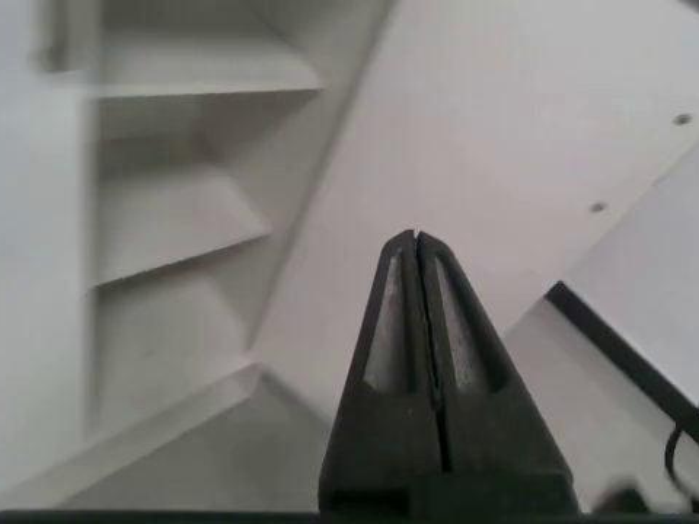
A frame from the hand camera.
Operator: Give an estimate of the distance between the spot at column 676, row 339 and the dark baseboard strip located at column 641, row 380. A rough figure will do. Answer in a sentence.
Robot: distance from the spot at column 676, row 339 to the dark baseboard strip located at column 641, row 380 is roughly 13 cm
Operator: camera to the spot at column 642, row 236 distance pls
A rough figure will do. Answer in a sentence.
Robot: Judging by eye, the spot at column 642, row 236 is 109 cm from the camera.
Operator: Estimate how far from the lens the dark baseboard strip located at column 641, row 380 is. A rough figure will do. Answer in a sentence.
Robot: Along the camera's viewing axis, the dark baseboard strip located at column 641, row 380 is 114 cm out.
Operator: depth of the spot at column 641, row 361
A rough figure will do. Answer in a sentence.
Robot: The photo places the spot at column 641, row 361 at a depth of 116 cm.
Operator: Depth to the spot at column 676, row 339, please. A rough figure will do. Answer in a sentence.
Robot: In this image, the depth of the spot at column 676, row 339 is roughly 109 cm.
